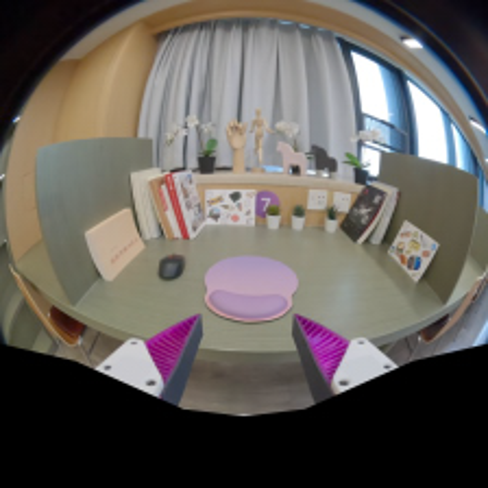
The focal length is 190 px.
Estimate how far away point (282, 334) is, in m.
0.316
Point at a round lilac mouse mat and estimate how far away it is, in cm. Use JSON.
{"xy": [251, 286], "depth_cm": 44.2}
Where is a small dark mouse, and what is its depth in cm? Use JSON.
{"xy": [171, 269], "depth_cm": 46.0}
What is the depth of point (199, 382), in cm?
84.7
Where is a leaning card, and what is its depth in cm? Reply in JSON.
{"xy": [112, 242], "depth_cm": 46.6}
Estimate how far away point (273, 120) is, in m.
0.987
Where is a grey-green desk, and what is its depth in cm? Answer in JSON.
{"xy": [327, 279], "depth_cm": 46.2}
